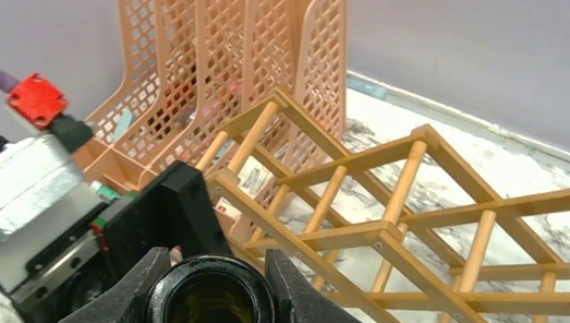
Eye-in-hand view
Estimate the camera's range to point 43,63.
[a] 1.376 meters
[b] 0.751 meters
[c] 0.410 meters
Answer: [b] 0.751 meters
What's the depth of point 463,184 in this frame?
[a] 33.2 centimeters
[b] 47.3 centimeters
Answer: [b] 47.3 centimeters
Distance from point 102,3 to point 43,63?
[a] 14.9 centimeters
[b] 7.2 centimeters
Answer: [a] 14.9 centimeters
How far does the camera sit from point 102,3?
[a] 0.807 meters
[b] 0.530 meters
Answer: [a] 0.807 meters
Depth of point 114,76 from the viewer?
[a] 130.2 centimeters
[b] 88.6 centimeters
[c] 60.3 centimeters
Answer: [b] 88.6 centimeters
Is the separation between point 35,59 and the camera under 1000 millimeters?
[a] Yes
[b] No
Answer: [a] Yes
